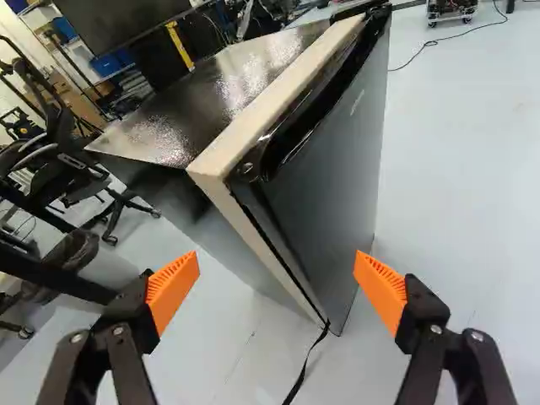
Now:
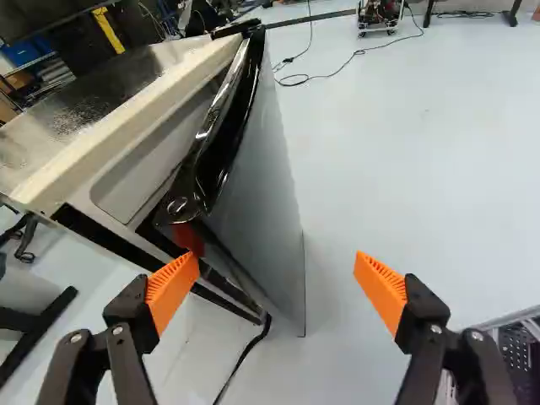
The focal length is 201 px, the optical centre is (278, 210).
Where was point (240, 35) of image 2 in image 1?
[364, 14]
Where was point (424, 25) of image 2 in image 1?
[508, 11]
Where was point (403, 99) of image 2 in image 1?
[491, 90]
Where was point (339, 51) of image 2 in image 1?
[406, 44]
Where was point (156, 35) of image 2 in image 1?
[218, 45]
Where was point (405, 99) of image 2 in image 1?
[493, 91]
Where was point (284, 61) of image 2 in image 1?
hidden
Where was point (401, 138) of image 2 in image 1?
[492, 135]
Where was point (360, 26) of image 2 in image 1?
[431, 16]
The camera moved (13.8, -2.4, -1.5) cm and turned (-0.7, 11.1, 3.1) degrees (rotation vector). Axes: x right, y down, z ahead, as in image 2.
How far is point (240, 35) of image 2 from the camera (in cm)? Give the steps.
In image 1: (364, 14)
Lens distortion: too large to triangulate
Estimated depth ≈ 38.4 cm
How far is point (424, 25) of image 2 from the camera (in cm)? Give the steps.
In image 1: (508, 11)
Lens distortion: too large to triangulate
Estimated depth ≈ 234.8 cm
